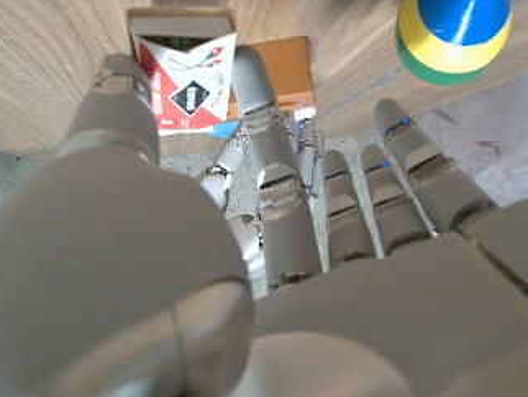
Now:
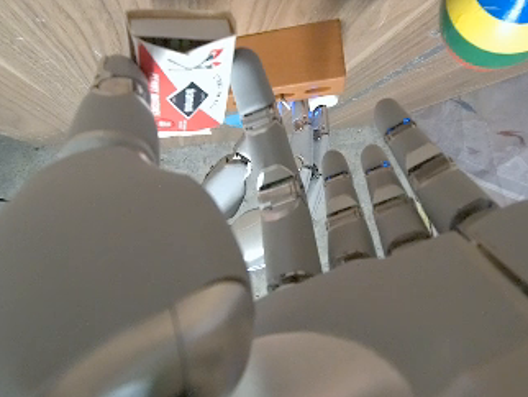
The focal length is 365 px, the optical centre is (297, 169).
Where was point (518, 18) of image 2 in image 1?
[463, 41]
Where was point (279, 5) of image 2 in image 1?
[245, 24]
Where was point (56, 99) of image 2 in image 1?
[32, 111]
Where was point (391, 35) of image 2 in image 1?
[360, 50]
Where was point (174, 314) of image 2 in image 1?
on the gripper
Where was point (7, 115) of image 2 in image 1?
out of view
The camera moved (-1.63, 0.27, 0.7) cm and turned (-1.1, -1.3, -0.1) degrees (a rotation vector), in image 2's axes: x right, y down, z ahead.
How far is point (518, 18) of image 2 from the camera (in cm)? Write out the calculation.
Match in image 1: (463, 41)
Lens distortion: small, but non-square pixels can throw off triangulation
Estimated depth ≈ 16.3 cm
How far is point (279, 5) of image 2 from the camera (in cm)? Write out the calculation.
Match in image 1: (245, 24)
Lens distortion: small, but non-square pixels can throw off triangulation
Estimated depth ≈ 22.0 cm
